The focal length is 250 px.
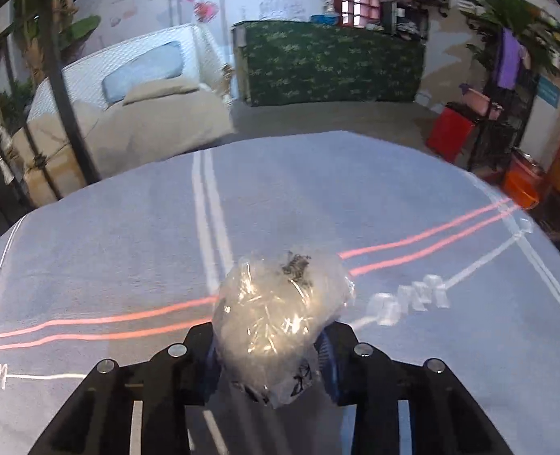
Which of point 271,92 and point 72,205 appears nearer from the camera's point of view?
point 72,205

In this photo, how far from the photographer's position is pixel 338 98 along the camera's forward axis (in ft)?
6.57

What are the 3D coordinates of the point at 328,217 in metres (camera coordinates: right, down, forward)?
(0.040, -0.008, 0.204)

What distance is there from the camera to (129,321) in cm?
13.6

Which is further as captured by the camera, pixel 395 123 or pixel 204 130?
pixel 395 123

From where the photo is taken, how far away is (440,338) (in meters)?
0.13

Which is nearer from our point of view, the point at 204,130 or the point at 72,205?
the point at 72,205

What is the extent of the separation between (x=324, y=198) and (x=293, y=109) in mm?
1853

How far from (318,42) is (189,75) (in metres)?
1.11

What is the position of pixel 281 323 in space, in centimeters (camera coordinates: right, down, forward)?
(0.1, 3.5, 8.5)

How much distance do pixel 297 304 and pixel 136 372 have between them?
0.212ft

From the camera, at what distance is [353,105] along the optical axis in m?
1.98

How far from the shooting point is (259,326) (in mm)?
84

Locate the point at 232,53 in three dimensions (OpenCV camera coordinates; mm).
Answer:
(-409, -1579, 1822)

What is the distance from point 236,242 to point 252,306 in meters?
0.10

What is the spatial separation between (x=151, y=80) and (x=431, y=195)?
1.50 m

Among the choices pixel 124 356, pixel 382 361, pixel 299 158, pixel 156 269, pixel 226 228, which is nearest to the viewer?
pixel 382 361

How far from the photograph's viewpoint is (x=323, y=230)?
193 mm

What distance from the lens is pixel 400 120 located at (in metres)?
1.81

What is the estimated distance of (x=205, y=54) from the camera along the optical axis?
1.14m

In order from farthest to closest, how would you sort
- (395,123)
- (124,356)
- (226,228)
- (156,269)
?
(395,123)
(226,228)
(156,269)
(124,356)

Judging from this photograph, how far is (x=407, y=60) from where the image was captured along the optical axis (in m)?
1.91

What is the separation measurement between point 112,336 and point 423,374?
0.573 feet
